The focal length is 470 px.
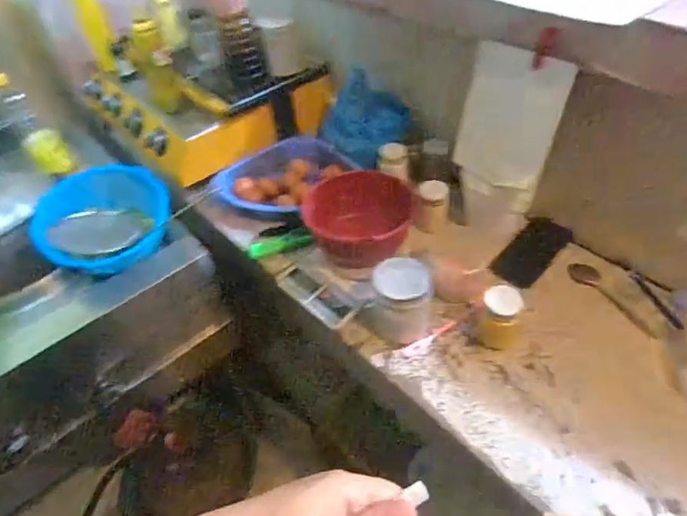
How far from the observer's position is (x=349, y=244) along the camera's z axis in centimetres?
78.2

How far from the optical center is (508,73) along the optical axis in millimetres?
719

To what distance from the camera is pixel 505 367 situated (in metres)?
0.686

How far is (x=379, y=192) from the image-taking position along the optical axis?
77.7 centimetres

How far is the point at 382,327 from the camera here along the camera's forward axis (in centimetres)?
72.8

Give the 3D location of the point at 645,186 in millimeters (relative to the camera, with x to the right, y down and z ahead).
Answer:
(464, -111, 704)

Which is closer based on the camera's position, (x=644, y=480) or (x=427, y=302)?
(x=644, y=480)

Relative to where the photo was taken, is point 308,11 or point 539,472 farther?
point 308,11

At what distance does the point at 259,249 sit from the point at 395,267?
0.278m

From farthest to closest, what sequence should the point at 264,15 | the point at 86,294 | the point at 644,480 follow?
1. the point at 264,15
2. the point at 86,294
3. the point at 644,480

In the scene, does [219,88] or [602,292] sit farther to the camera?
[219,88]

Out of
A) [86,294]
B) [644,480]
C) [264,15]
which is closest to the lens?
[644,480]

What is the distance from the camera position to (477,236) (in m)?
0.834

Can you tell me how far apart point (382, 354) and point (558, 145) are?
1.442 ft

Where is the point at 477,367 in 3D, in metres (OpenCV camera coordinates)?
(0.198, 0.158, 0.692)

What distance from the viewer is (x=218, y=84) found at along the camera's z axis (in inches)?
40.00

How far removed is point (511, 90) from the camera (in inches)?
28.69

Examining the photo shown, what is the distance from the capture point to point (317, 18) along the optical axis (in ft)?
3.221

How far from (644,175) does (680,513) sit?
17.81 inches

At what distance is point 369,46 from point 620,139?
538mm

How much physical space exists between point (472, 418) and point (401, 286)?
201 mm

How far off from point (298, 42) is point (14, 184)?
0.699 meters

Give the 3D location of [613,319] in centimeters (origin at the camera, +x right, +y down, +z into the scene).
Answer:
(41.9, 9.4, 72.3)
